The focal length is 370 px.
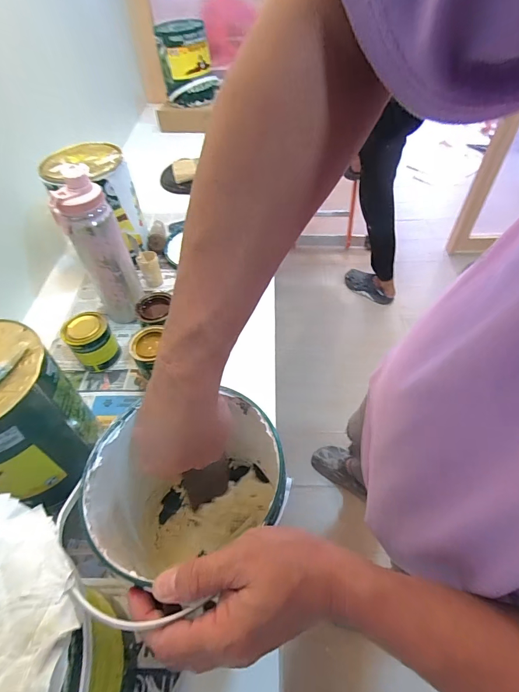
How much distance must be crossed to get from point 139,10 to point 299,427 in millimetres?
1523

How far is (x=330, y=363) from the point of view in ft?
5.23

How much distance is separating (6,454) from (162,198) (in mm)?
1151

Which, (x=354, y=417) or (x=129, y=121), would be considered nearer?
(x=354, y=417)

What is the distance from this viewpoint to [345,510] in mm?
1237

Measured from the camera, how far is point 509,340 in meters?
0.18

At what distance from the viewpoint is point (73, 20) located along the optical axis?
42.89 inches

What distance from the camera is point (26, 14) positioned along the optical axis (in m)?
1.04

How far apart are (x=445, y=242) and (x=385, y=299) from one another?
0.65 metres

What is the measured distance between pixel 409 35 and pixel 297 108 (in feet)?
0.19

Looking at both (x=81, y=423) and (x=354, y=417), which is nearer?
(x=81, y=423)

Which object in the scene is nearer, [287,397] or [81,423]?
[81,423]

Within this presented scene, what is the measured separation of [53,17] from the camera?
106.3 centimetres

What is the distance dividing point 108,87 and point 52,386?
4.409 ft

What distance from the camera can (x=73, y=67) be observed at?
121.8 cm

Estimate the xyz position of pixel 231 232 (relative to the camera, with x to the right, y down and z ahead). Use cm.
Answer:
(-1.7, -6.8, 22.1)

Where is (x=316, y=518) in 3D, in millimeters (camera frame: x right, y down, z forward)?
(188, 569, 1225)

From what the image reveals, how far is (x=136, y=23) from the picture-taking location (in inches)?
48.53

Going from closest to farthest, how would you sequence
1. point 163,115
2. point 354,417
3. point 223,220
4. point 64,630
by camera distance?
point 223,220
point 64,630
point 354,417
point 163,115

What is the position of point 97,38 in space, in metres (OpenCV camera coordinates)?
(-0.506, -0.962, 1.160)

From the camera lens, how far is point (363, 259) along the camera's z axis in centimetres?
204.5

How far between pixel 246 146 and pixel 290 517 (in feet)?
4.03

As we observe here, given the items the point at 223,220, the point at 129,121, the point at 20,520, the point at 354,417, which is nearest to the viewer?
the point at 223,220
